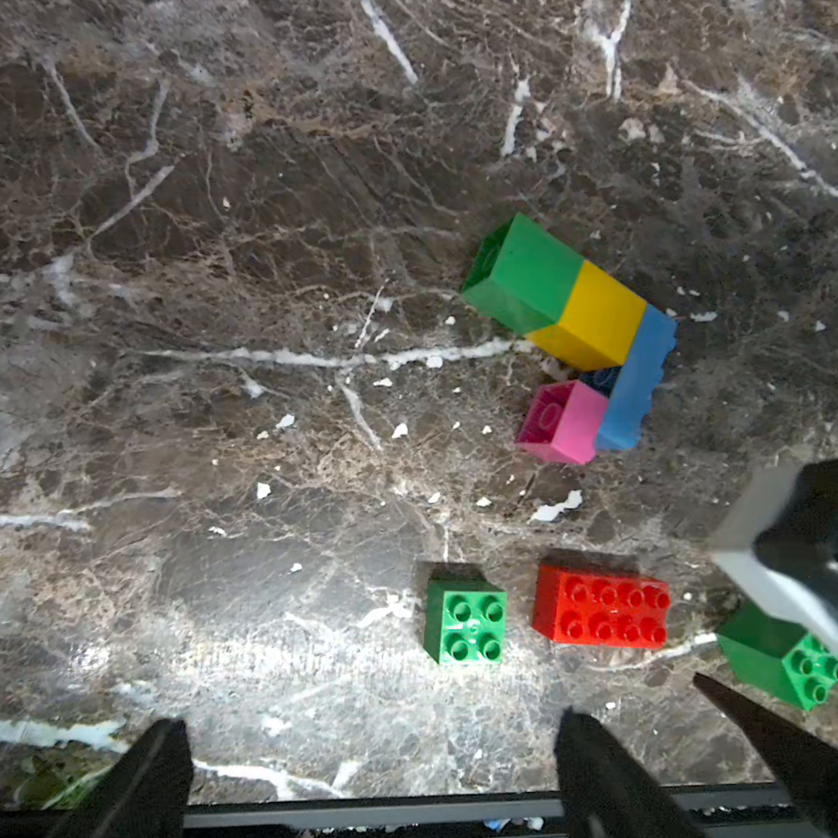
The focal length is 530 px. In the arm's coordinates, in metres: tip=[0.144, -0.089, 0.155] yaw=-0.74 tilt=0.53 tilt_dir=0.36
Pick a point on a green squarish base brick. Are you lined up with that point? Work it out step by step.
Green squarish base brick: at (464, 608)
Going straight down, the gripper lands at: (281, 561)
Error right in the image ≈ 0.080 m
Error up in the image ≈ -0.021 m
Image right, in the arm's axes = (cos(yaw), sin(yaw)) = (cos(-0.74), sin(-0.74)) = (0.738, -0.674)
Image up, in the arm's axes = (-sin(yaw), cos(yaw)) = (0.674, 0.738)
Move = error right × image right + error up × image up = 0.080 × (0.738, -0.674) + (-0.021) × (0.674, 0.738) = (0.045, -0.069) m
Target = tip + move = (0.144, -0.089) + (0.045, -0.069) = (0.189, -0.158) m
Length of the move = √(0.045² + (-0.069)²) = 0.082 m
Lined up (within 0.02 m)? 0.082 ≥ 0.02, so no
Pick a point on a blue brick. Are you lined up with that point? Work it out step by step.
Blue brick: at (641, 370)
Going straight down, the gripper lands at: (281, 561)
Error right in the image ≈ 0.164 m
Error up in the image ≈ 0.080 m
Image right, in the arm's axes = (cos(yaw), sin(yaw)) = (cos(-0.74), sin(-0.74)) = (0.738, -0.674)
Image up, in the arm's axes = (-sin(yaw), cos(yaw)) = (0.674, 0.738)
Move = error right × image right + error up × image up = 0.164 × (0.738, -0.674) + 0.080 × (0.674, 0.738) = (0.175, -0.051) m
Target = tip + move = (0.144, -0.089) + (0.175, -0.051) = (0.319, -0.140) m
Length of the move = √(0.175² + (-0.051)²) = 0.182 m
Lined up (within 0.02 m)? 0.182 ≥ 0.02, so no
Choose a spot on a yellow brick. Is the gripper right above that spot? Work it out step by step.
Yellow brick: at (589, 338)
Going straight down, the gripper lands at: (281, 561)
Error right in the image ≈ 0.137 m
Error up in the image ≈ 0.094 m
Image right, in the arm's axes = (cos(yaw), sin(yaw)) = (cos(-0.74), sin(-0.74)) = (0.738, -0.674)
Image up, in the arm's axes = (-sin(yaw), cos(yaw)) = (0.674, 0.738)
Move = error right × image right + error up × image up = 0.137 × (0.738, -0.674) + 0.094 × (0.674, 0.738) = (0.164, -0.023) m
Target = tip + move = (0.144, -0.089) + (0.164, -0.023) = (0.308, -0.112) m
Length of the move = √(0.164² + (-0.023)²) = 0.166 m
Lined up (within 0.02 m)? 0.166 ≥ 0.02, so no
